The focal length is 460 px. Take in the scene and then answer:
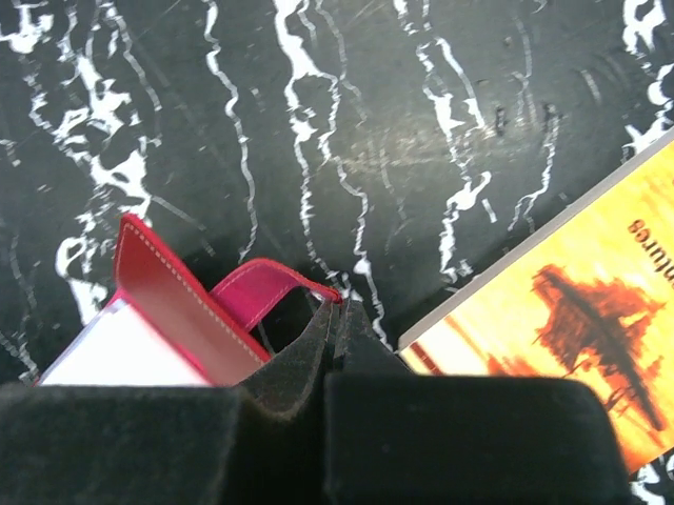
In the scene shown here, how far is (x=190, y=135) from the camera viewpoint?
0.22m

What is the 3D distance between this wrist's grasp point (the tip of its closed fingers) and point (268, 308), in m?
0.06

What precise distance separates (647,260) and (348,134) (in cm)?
13.8

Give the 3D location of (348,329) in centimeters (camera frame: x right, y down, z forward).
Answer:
(0.3, 1.9, 11.4)

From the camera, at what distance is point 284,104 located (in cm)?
21.5

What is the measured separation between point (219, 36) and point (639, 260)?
210 mm

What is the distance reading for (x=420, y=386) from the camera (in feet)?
0.11

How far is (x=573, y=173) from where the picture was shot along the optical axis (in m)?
0.20

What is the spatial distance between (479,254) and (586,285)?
4.7cm

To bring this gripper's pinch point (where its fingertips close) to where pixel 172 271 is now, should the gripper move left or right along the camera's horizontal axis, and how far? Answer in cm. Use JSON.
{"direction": "left", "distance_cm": 6.5}

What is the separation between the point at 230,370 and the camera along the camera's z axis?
0.624 ft

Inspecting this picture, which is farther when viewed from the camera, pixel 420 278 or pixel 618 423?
pixel 420 278

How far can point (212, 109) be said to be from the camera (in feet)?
0.72

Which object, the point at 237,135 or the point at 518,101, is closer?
the point at 518,101

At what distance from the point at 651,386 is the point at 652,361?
11 mm

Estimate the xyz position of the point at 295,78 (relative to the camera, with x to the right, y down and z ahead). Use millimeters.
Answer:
(-19, -80, 213)

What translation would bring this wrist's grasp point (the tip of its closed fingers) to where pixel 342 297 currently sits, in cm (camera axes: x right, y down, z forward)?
(0.2, 0.2, 6.9)

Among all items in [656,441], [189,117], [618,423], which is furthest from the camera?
[189,117]

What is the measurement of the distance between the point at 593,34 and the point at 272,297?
0.18 m

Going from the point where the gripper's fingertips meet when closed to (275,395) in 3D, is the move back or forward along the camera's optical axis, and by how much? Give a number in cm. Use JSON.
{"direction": "back", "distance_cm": 7.5}

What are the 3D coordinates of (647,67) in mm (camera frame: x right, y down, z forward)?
(134, -80, 189)

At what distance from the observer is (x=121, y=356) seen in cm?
22.4

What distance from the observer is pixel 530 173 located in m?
0.20

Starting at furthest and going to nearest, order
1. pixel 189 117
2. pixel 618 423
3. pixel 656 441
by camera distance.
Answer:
pixel 189 117 → pixel 656 441 → pixel 618 423

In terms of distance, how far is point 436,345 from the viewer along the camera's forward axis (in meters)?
0.19

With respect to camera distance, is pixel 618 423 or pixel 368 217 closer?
pixel 618 423

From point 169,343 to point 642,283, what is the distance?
21.0 cm
